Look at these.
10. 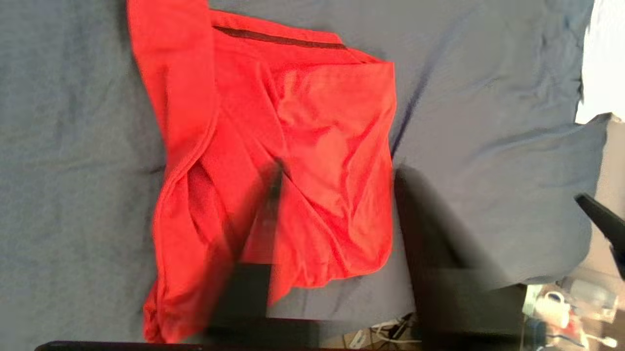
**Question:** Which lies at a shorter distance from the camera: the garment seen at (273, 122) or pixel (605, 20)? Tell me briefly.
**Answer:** The garment seen at (273, 122), it seems.

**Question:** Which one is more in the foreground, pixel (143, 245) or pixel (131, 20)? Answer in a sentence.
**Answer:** Pixel (131, 20) is the nearer one.

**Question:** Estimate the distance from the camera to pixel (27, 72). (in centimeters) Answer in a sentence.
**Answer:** The depth is 22.6 cm.

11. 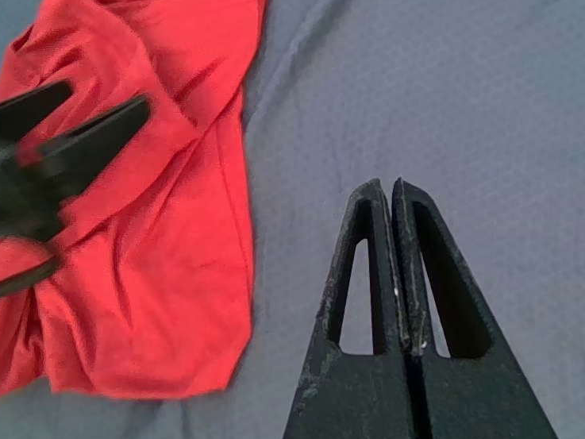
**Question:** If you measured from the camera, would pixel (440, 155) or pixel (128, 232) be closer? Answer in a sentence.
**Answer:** That's pixel (440, 155).

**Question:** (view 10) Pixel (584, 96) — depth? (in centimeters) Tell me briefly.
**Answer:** Depth: 90.6 cm.

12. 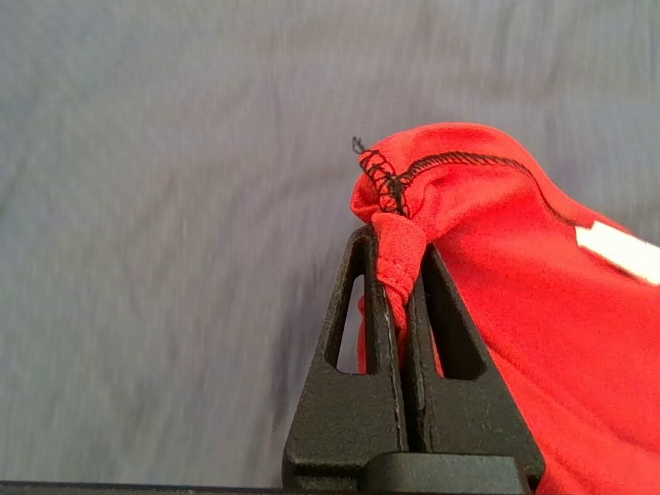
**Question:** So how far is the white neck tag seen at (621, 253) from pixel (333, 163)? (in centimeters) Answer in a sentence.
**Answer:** The distance is about 11.0 cm.

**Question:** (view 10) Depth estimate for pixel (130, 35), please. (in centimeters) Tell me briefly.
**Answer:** Around 26.5 cm.

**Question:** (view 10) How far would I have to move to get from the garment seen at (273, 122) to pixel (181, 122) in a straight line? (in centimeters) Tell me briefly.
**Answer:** Somewhere around 8.5 cm.

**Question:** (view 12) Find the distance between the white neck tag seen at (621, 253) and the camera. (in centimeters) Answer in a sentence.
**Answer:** That's 14.4 cm.

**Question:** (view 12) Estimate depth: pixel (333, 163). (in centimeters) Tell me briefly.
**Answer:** Somewhere near 18.6 cm.

